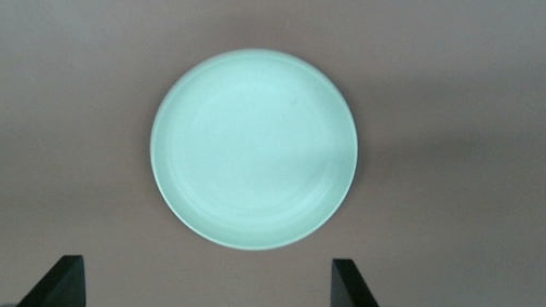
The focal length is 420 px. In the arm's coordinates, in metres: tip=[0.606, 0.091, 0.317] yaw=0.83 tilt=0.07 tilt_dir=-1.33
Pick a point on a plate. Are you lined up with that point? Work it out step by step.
Plate: at (254, 134)
Going straight down, the gripper lands at: (238, 117)
Error right in the image ≈ 0.018 m
Error up in the image ≈ -0.020 m
Image right, in the arm's axes = (cos(yaw), sin(yaw)) = (cos(0.83), sin(0.83)) = (0.675, 0.738)
Image up, in the arm's axes = (-sin(yaw), cos(yaw)) = (-0.738, 0.675)
Move = error right × image right + error up × image up = 0.018 × (0.675, 0.738) + (-0.020) × (-0.738, 0.675) = (0.027, 0.000) m
New position = tip + move = (0.606, 0.091) + (0.027, 0.000) = (0.633, 0.091) m
Distance to move = √(0.027² + 0.000²) = 0.027 m
Lined up (within 0.02 m)? 0.027 ≥ 0.02, so no
